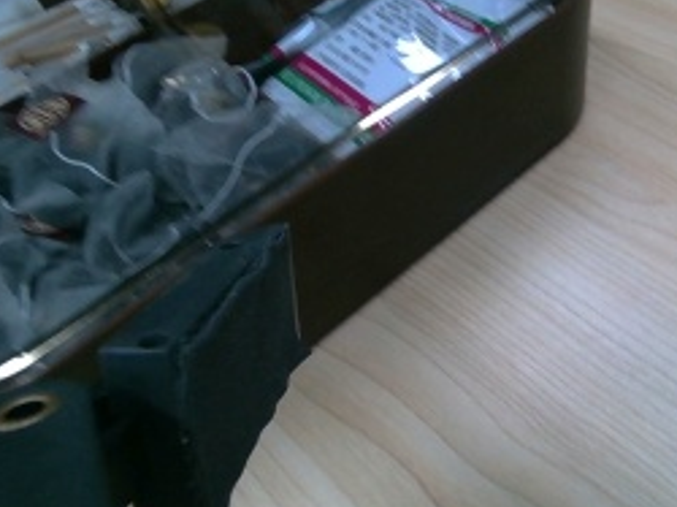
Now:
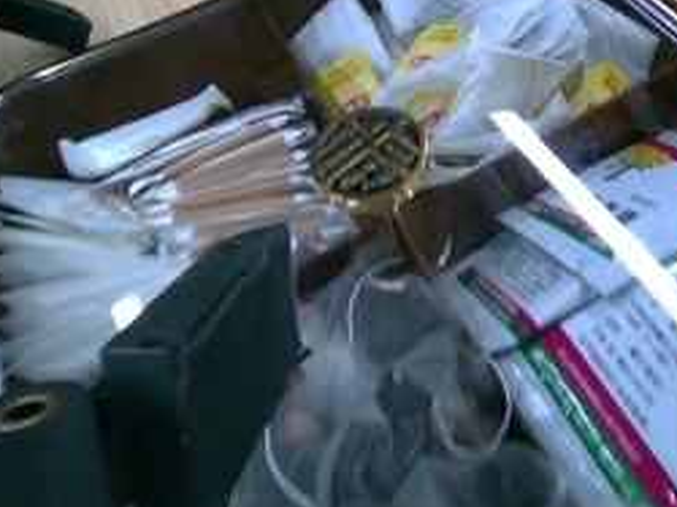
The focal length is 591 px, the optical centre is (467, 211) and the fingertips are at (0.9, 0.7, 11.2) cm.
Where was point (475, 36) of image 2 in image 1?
out of view
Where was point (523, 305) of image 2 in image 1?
[274, 43]
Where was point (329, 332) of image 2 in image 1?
[108, 82]
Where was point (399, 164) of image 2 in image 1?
out of view
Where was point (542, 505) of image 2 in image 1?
[269, 121]
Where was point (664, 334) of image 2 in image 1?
[375, 32]
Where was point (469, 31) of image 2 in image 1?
out of view
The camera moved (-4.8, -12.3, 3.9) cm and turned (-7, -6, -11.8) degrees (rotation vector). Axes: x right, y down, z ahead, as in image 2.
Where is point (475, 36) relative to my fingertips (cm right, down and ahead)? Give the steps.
Match in image 1: out of view, so can't triangulate
Estimated depth ≈ 21.8 cm
Right of the camera = (x - centre x) × depth / focal length = (475 - 467) × 21.8 / 591 = 0.3 cm
Down from the camera = (y - centre y) × depth / focal length = (36 - 211) × 21.8 / 591 = -6.5 cm
From the fingertips = (right, down, depth) - fingertips = (0.3, -6.5, 21.8) - (0.9, 0.7, 11.2) = (-0.6, -7.2, 10.6) cm
Between the fingers? no
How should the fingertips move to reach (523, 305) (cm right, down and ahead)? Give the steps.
Match in image 1: (274, 43)
Lens distortion: small
Corrected for the turn = (274, 43) rotated by (7, 6, 11.8) degrees = (379, -63)
Shift in y = -63 - 305 = -368 px
Pixels from centre = -63 - 211 = -274 px
Depth = (focal length × move down - pixels from centre × move ahead) / shift = (591 × (-12.3) - (-274) × 3.9) / (-368) = (-7269.3 - (-1068.6)) / (-368) = -6200.7 / (-368) = 16.8 cm
Right of the camera = (x - centre x) × depth / focal length = (523 - 467) × 16.8 / 591 = 1.6 cm
Down from the camera = (y - centre y) × depth / focal length = (305 - 211) × 16.8 / 591 = 2.7 cm
From the fingertips = (right, down, depth) - fingertips = (1.6, 2.7, 16.8) - (0.9, 0.7, 11.2) = (0.7, 2.0, 5.6) cm
Between the fingers? no
